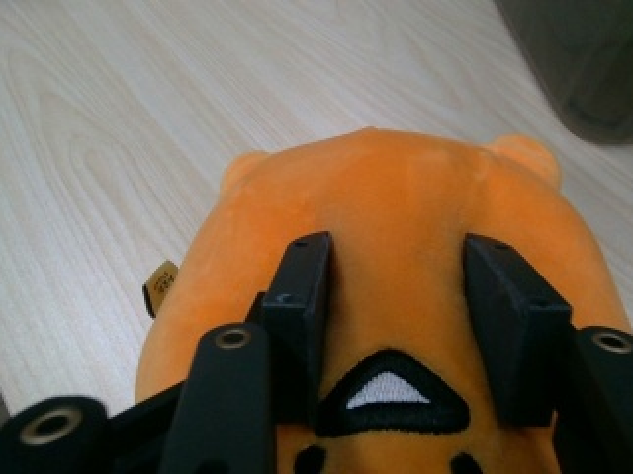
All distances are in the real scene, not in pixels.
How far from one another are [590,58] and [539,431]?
0.186 meters

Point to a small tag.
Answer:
[159,285]

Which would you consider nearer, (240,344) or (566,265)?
(240,344)

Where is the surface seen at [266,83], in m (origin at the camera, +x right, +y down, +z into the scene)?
(-0.027, -0.084, 0.239)

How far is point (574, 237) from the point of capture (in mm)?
112

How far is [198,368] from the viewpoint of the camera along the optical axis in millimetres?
63

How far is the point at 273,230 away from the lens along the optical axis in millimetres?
112

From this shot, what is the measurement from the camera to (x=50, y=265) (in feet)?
0.620

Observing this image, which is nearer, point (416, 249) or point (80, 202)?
point (416, 249)

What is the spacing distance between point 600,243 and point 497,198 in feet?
0.331

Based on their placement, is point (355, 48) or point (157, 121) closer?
point (157, 121)

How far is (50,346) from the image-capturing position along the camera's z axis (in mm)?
172

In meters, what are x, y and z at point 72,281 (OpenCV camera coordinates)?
(-0.100, 0.018, 0.185)

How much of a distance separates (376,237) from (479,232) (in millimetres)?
30

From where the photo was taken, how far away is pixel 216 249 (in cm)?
11.4

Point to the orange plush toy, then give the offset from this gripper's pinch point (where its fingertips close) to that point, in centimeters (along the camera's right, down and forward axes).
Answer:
[400, 198], offset (0.3, -1.7, 0.0)

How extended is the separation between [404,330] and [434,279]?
0.048ft

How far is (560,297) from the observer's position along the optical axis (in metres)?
0.069

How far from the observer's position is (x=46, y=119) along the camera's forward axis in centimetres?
23.0
